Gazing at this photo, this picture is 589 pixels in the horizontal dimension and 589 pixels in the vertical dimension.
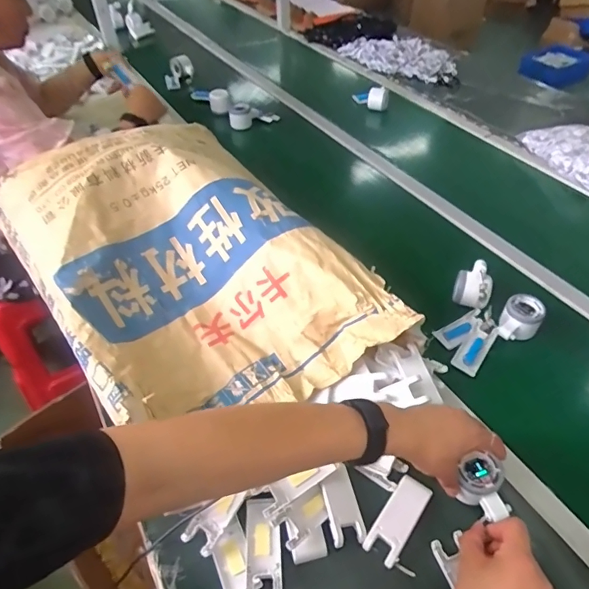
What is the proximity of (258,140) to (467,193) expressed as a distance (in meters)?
0.687

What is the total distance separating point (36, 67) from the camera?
2028mm

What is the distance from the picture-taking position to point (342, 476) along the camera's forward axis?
549mm

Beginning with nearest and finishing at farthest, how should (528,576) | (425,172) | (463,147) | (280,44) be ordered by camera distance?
1. (528,576)
2. (463,147)
3. (425,172)
4. (280,44)

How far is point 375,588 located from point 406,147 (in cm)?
141.7

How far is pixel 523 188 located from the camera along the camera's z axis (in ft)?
3.935

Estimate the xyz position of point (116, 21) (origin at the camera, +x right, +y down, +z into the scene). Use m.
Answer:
(-0.925, -1.418, 2.425)

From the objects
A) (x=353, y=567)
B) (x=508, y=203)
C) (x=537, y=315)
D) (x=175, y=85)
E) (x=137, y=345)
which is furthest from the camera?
(x=175, y=85)

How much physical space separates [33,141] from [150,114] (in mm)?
381

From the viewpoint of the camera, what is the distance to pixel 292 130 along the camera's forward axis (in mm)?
1497

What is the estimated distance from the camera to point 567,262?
3.874ft

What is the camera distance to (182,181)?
0.777 meters

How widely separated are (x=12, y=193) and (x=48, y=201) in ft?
0.480

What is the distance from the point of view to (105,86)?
5.082 feet

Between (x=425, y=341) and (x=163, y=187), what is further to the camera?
(x=163, y=187)

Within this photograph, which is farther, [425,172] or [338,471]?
[425,172]

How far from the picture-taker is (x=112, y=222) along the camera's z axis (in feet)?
2.449

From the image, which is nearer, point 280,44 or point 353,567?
point 353,567

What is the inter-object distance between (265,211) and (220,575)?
48.8 cm

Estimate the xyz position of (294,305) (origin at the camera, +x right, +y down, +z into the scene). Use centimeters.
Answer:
(0.1, 1.7, 64.9)

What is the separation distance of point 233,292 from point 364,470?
318mm

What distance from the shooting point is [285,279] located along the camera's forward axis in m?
0.656

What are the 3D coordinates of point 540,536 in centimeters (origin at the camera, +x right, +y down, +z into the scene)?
(28.9, 28.4, 51.2)
